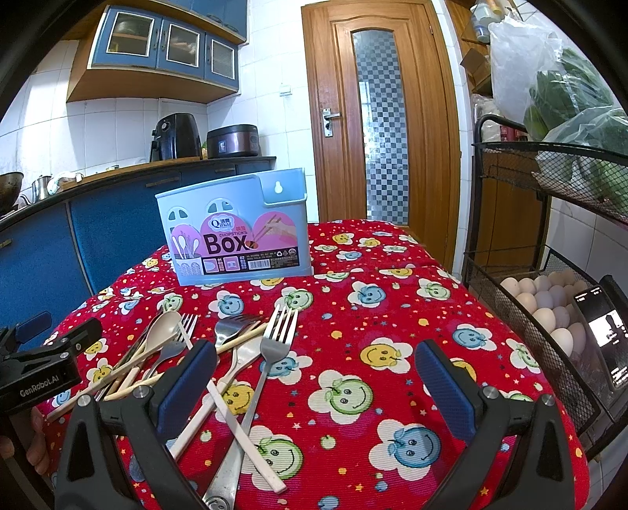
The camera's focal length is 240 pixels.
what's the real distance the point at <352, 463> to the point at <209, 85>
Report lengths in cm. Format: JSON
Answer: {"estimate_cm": 165.9}
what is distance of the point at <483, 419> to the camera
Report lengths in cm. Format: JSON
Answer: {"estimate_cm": 5.0}
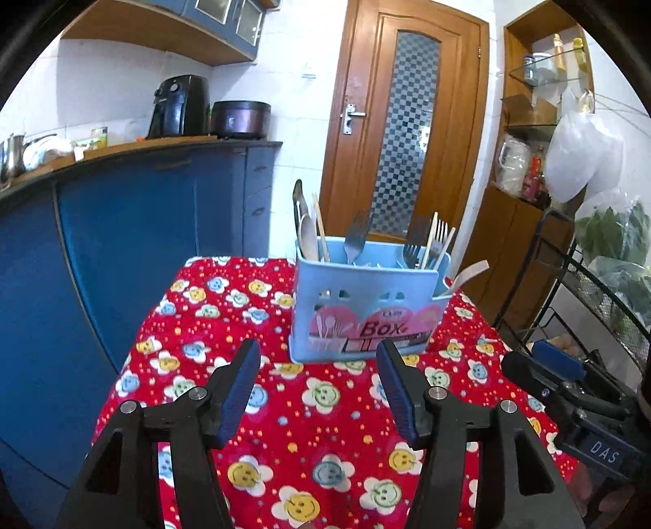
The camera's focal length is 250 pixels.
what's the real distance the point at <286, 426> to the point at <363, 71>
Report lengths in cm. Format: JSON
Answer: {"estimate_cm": 150.9}
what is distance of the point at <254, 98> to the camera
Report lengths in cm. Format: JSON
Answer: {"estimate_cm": 121.6}
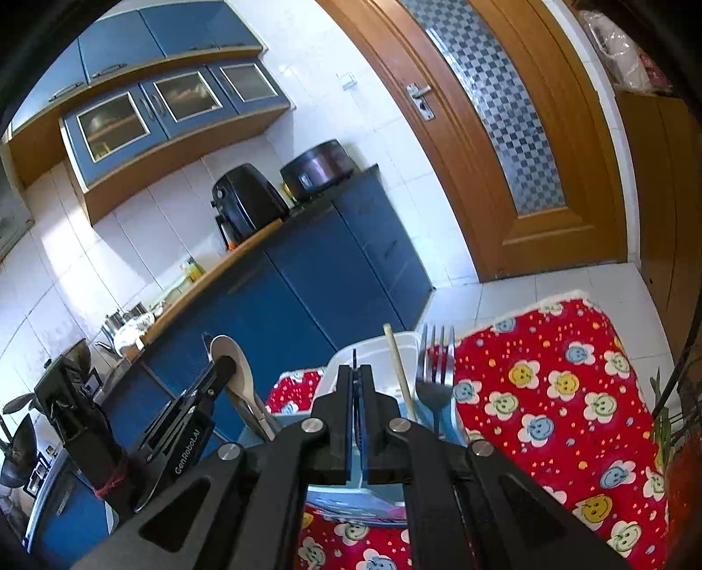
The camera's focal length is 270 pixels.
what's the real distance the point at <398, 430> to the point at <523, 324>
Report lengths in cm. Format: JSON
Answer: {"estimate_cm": 30.6}
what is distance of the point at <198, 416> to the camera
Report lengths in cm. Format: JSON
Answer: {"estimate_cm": 13.5}
